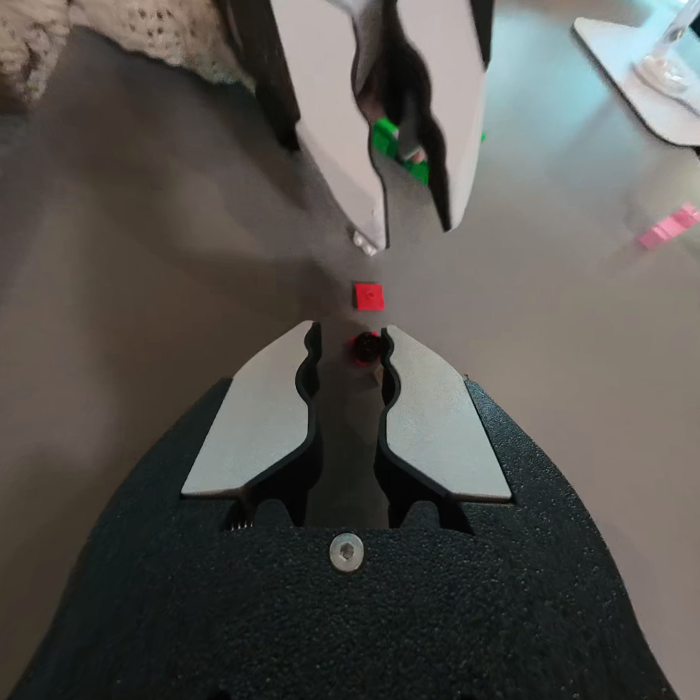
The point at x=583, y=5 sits sixteen inches from the camera.
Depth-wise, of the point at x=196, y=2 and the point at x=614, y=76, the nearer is the point at x=196, y=2.
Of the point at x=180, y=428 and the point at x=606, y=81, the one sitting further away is the point at x=606, y=81.
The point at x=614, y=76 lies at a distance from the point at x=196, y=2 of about seventeen inches.
